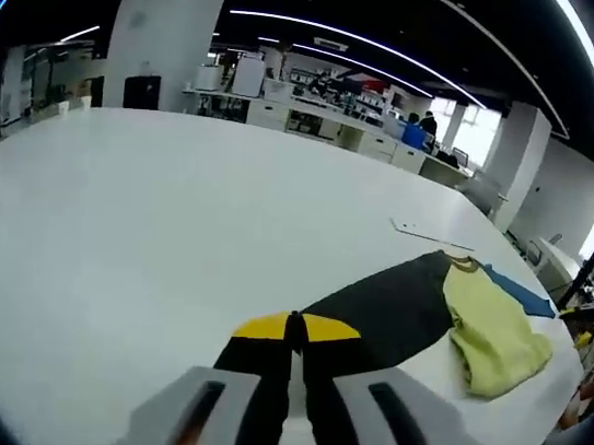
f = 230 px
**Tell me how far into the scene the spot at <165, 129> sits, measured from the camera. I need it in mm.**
~650 mm.

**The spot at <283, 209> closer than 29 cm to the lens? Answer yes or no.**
No.

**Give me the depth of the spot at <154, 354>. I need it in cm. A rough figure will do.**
~15 cm.

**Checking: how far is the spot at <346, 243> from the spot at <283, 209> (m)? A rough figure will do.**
~0.13 m.

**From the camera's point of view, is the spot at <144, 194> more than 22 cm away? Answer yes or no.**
Yes.

